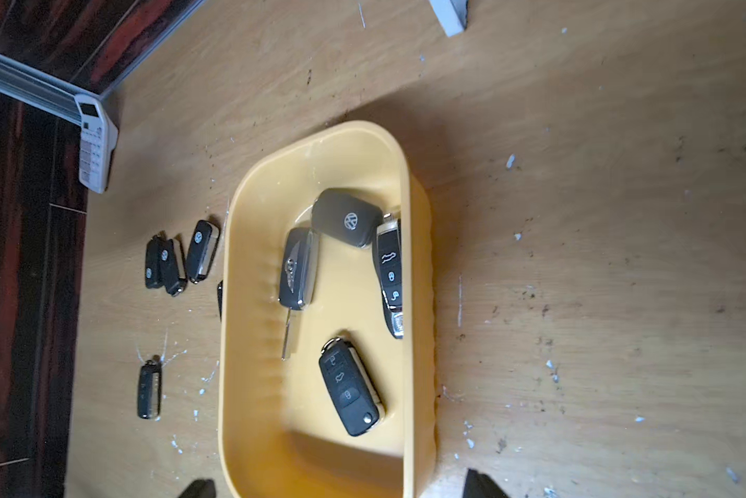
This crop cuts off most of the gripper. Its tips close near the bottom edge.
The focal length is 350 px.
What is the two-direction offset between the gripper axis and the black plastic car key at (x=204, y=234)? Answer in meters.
left: 0.148; down: 0.033
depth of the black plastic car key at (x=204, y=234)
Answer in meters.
0.403
